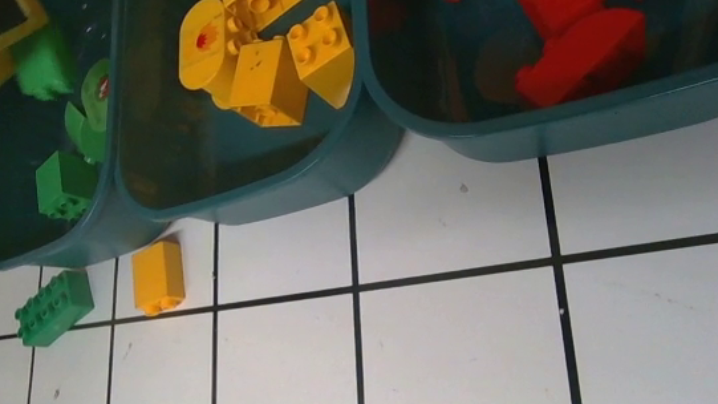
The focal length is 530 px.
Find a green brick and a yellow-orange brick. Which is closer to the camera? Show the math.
Green brick: at (53, 307), depth ≈ 38.4 cm
Yellow-orange brick: at (158, 277), depth ≈ 33.6 cm
Depths: 33.6 < 38.4
Closer: yellow-orange brick
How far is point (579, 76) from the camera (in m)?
0.200
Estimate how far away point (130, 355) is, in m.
0.360
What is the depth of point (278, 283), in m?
0.304
